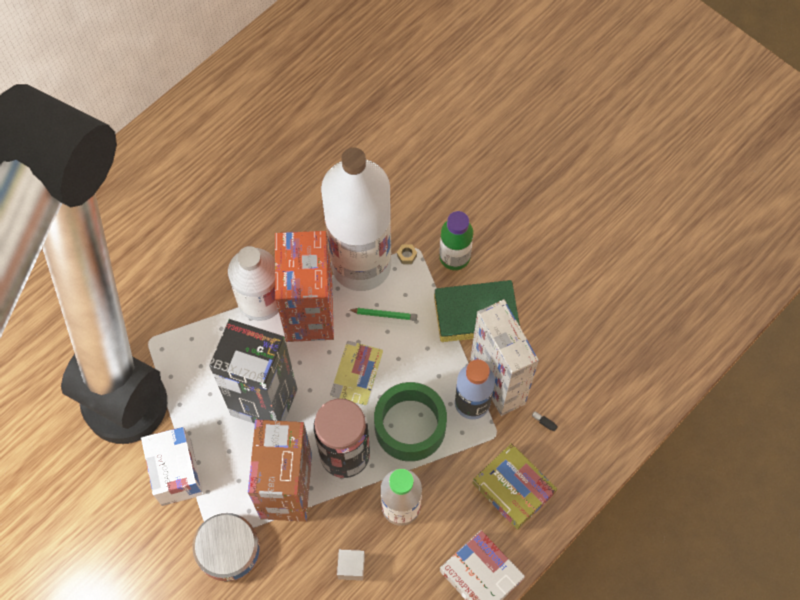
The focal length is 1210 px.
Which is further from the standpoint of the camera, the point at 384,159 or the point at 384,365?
the point at 384,159

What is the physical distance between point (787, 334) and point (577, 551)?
0.628 metres

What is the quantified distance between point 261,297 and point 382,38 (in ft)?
1.687

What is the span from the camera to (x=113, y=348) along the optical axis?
1.471 m

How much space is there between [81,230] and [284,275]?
0.385m

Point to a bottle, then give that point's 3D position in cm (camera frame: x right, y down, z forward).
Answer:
(358, 221), at (-5.3, -10.0, 154.9)

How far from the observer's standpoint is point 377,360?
1714 mm

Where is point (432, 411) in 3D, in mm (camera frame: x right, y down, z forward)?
(45, 155, 1685)

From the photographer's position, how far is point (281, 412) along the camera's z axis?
163.6cm

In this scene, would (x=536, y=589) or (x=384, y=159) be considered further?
(x=536, y=589)

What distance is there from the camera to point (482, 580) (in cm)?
157.1

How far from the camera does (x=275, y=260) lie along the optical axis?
160.3 centimetres

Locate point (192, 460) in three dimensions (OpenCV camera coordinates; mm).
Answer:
(-276, 213, 1613)

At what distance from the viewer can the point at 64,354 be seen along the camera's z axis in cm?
172.1

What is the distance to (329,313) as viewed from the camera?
1.635 m

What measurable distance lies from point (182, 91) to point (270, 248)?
308 mm

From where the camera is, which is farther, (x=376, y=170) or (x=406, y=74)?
(x=406, y=74)

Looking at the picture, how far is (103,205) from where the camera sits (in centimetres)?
181.3
